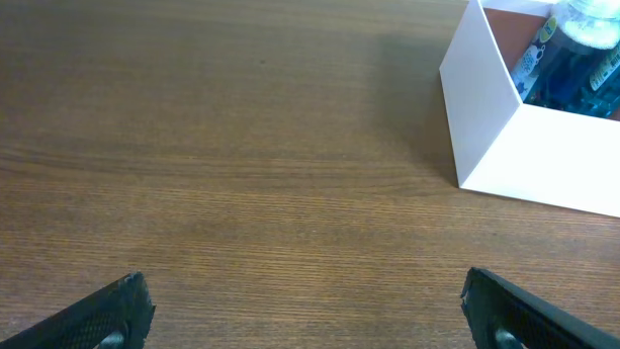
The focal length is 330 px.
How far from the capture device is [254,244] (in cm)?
23.5

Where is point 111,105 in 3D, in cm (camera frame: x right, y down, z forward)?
(-19.1, -6.6, 31.4)

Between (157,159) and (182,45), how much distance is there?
18.4cm

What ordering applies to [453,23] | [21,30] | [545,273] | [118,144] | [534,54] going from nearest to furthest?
[545,273], [118,144], [534,54], [21,30], [453,23]

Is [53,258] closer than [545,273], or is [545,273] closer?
[53,258]

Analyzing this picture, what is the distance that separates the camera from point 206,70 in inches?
14.27

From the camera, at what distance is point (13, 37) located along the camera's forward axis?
14.75 inches

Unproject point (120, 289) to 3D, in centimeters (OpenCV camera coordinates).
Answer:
(-4.7, 2.9, 8.2)

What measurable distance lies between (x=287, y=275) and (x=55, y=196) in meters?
0.19

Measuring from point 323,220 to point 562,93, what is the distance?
0.27 meters

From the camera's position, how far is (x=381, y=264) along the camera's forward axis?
23.2 cm

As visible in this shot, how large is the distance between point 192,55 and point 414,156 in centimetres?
27.3

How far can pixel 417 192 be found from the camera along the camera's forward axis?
0.28 m

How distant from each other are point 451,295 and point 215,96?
276 millimetres

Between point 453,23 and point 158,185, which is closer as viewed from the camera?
point 158,185

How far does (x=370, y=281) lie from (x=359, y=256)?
1.9cm

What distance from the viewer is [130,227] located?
23.5 centimetres

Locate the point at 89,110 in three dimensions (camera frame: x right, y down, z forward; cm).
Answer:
(-20.8, -6.0, 30.8)

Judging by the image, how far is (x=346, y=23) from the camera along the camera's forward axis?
1.507 ft

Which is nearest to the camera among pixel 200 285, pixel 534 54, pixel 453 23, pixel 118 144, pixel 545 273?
pixel 200 285

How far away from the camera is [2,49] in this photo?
0.36m

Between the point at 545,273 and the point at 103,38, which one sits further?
the point at 103,38

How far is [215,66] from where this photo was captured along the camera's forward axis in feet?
1.21
